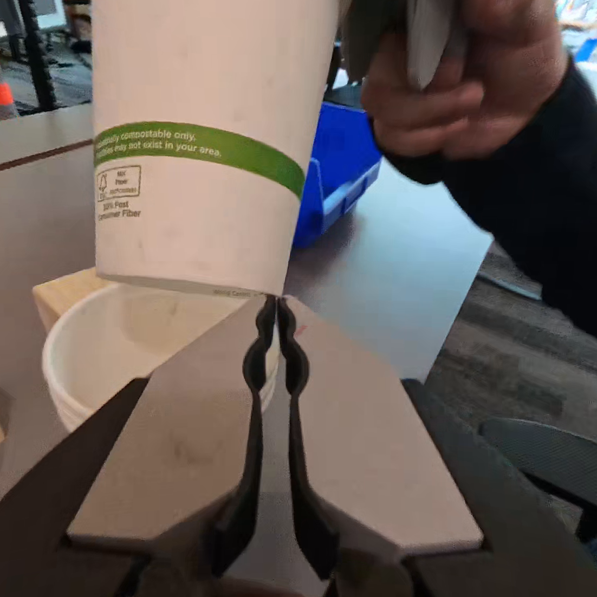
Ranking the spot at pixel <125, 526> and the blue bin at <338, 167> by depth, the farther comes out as the blue bin at <338, 167>.
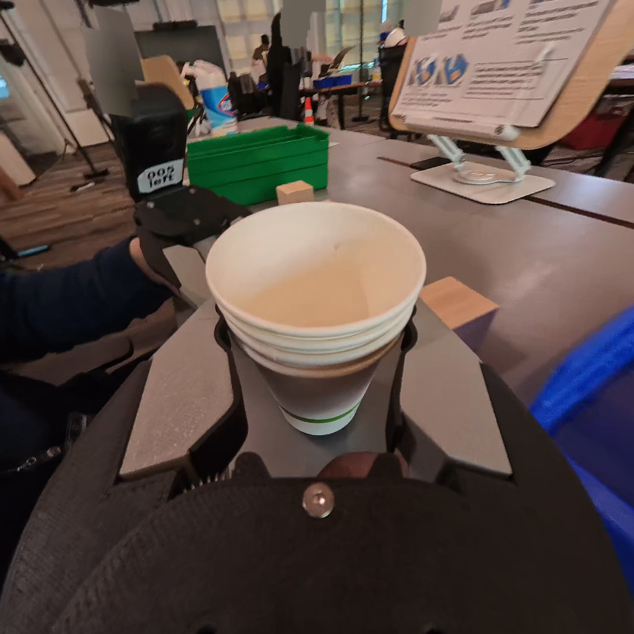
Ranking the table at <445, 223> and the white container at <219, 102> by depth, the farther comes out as the white container.
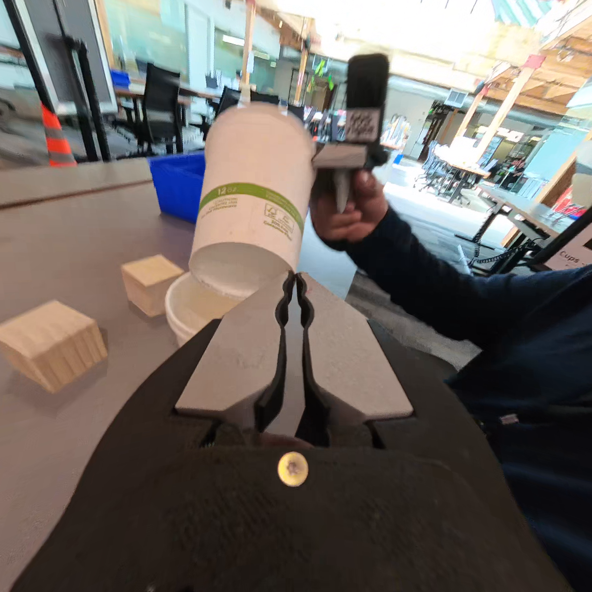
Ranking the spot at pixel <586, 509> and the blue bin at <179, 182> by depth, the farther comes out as the blue bin at <179, 182>.
